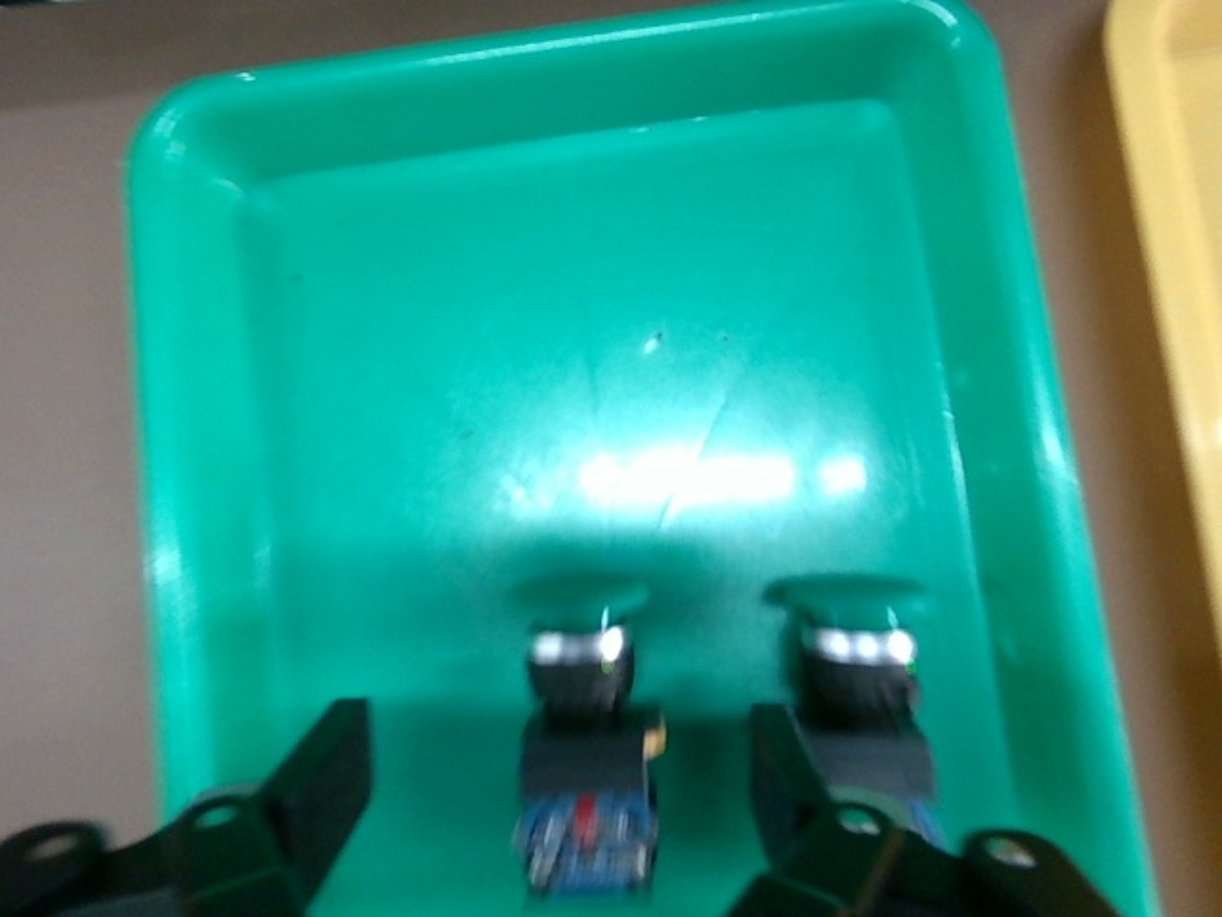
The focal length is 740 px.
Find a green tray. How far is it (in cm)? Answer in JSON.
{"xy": [480, 287], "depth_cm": 22.9}
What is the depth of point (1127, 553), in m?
0.212
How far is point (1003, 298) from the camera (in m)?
0.203
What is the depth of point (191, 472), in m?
0.209
